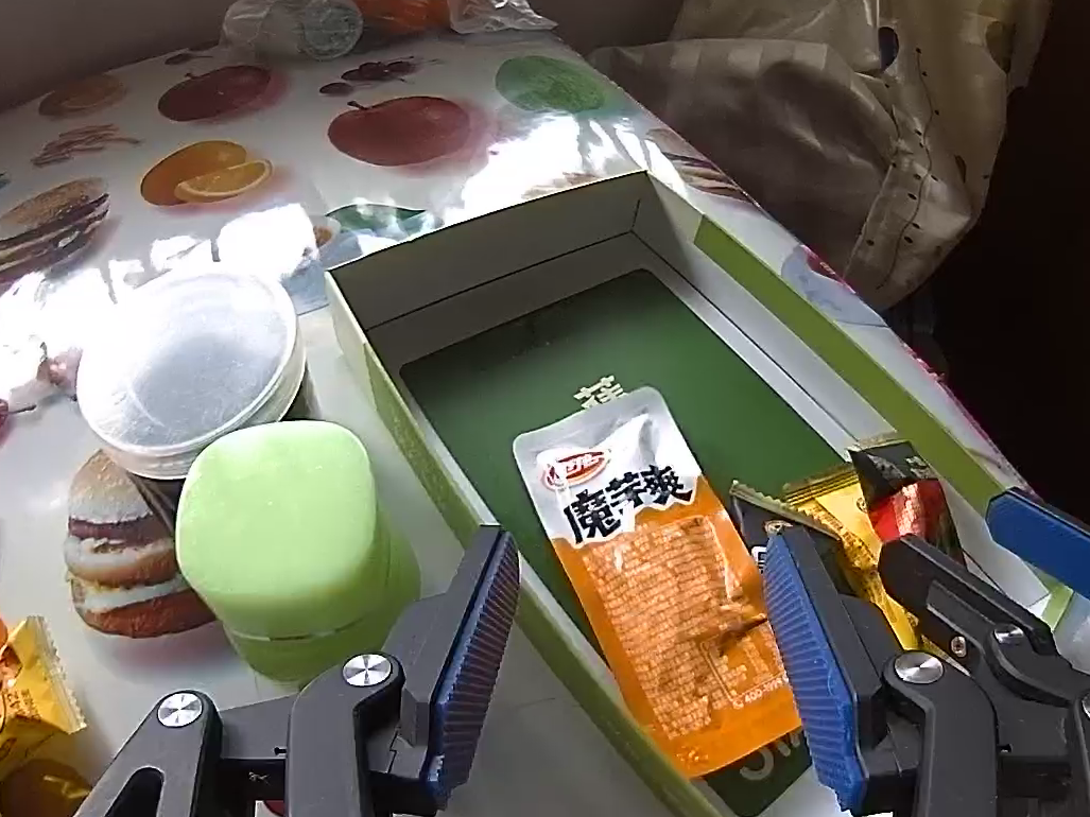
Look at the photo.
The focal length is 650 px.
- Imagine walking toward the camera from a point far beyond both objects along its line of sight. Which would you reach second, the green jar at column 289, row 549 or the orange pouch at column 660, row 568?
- the green jar
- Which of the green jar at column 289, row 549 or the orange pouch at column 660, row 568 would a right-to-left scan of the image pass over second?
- the green jar
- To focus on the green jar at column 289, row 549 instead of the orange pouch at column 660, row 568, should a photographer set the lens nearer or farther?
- nearer
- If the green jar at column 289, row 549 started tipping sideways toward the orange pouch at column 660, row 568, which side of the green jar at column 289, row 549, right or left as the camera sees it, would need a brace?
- right
